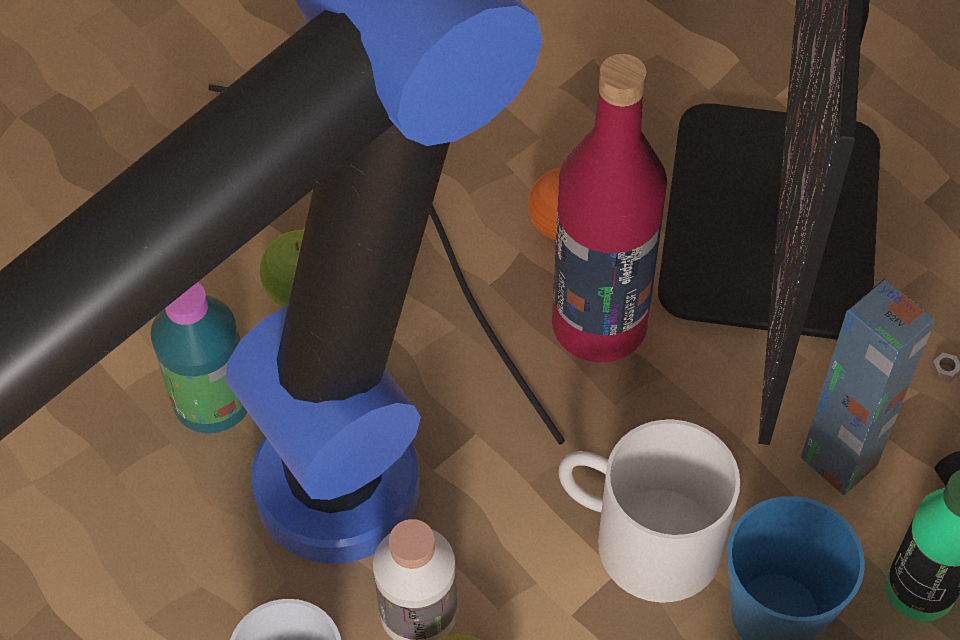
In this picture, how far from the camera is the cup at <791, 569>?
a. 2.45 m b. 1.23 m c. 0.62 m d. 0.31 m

b

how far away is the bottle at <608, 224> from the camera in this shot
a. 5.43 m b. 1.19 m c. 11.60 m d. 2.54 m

b

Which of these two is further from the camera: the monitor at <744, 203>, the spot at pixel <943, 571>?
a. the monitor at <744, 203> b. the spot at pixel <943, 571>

a

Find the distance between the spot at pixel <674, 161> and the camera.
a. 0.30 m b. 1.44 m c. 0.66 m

b

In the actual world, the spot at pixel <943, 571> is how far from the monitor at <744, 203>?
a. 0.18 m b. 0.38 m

b

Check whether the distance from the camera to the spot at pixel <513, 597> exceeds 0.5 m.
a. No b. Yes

b

